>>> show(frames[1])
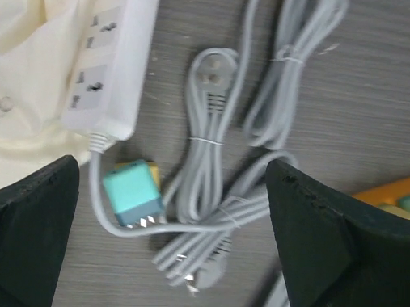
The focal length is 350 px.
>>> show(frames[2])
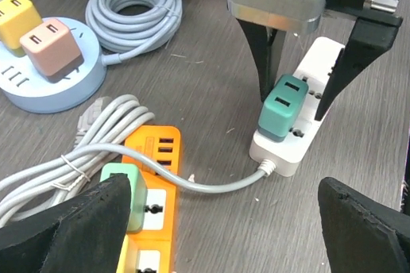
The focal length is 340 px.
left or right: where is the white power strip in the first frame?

left

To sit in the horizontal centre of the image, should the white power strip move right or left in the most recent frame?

left

